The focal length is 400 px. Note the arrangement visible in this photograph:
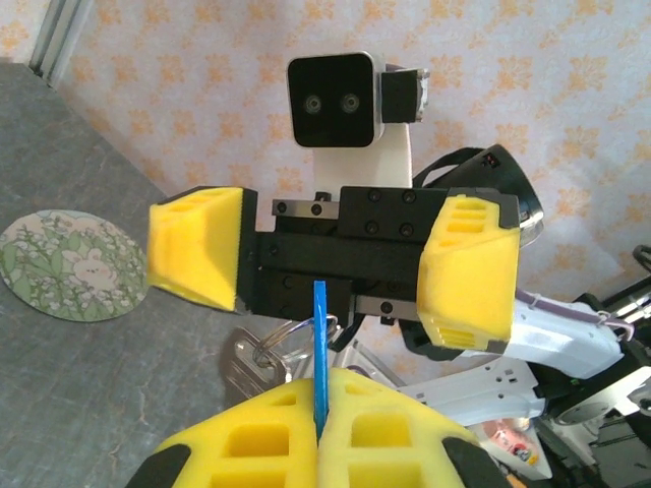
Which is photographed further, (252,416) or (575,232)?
(575,232)

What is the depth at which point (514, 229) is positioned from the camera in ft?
0.390

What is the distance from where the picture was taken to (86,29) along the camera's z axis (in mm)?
716

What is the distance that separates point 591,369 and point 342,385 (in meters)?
0.398

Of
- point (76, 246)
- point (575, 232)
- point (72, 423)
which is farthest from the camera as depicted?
point (575, 232)

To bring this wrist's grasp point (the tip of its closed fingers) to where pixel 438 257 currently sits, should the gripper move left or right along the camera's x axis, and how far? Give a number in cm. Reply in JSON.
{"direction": "right", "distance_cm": 2.9}

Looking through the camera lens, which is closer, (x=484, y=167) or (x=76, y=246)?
(x=484, y=167)

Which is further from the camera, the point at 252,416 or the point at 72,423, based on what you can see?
the point at 72,423

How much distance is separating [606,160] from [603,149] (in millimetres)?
17

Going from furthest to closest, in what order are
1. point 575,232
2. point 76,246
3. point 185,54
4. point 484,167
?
1. point 185,54
2. point 575,232
3. point 76,246
4. point 484,167

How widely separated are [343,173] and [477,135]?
0.497m

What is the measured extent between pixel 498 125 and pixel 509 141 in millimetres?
30

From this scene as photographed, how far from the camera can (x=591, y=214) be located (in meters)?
0.626

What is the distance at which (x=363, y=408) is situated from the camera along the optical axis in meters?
0.073

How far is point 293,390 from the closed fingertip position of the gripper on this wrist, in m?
0.015

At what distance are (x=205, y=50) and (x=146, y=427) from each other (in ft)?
1.921

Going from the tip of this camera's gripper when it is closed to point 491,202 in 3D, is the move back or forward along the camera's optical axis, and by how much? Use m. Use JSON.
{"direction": "forward", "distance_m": 0.054}

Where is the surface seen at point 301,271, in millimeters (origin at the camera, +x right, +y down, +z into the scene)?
(-9, 13, 200)

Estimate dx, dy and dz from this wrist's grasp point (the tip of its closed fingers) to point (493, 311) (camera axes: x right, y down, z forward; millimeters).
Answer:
(47, -16, 16)

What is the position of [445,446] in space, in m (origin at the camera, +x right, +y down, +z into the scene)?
(0.019, 0.031, 0.060)

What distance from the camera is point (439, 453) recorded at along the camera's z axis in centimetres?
5.8

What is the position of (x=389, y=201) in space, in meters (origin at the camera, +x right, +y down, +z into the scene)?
(0.031, -0.020, 0.184)

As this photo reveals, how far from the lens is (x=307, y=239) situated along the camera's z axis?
199mm

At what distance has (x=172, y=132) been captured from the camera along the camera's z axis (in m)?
0.756

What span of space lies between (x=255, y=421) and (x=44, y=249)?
544 mm

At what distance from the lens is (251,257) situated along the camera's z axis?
20.1 cm

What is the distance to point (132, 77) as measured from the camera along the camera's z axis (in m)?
0.732
